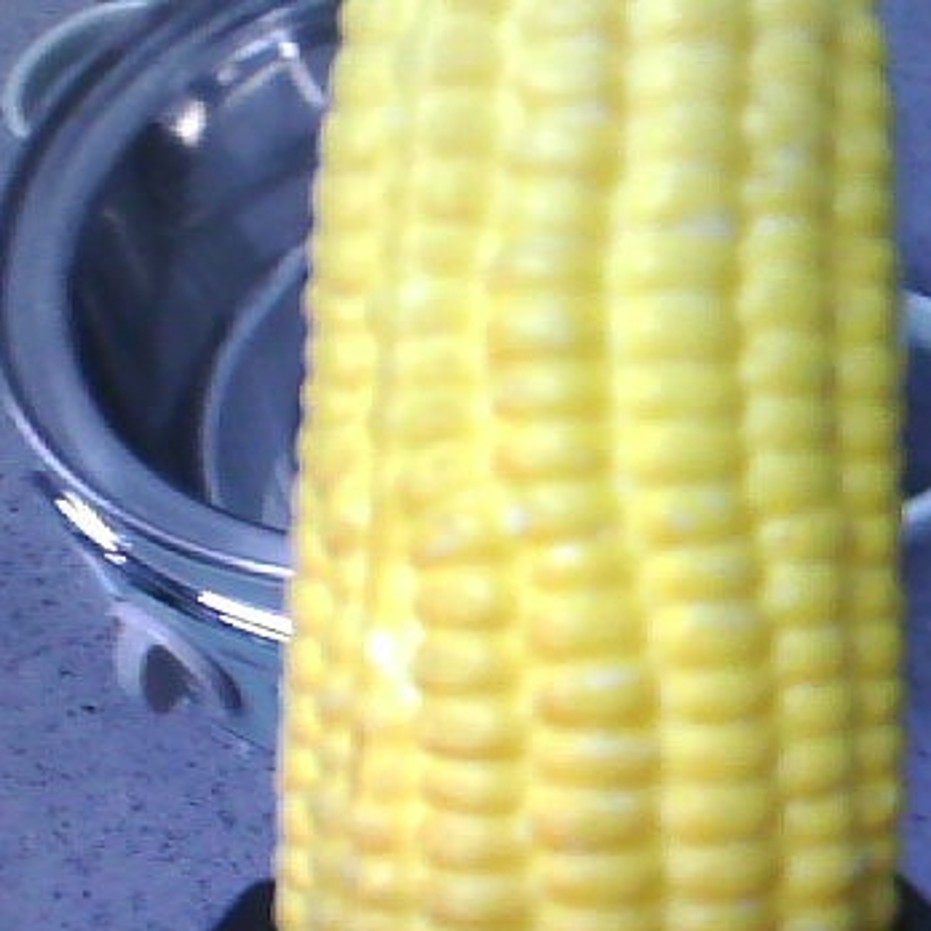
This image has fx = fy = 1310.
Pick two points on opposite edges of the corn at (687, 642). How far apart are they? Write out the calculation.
True size ~ 4.1 cm
Edges: (295, 642), (900, 642)
Size in the image = 900 - 295 = 605 px
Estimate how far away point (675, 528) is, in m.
0.081
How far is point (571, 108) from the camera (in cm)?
8.1
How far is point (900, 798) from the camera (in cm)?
9.1
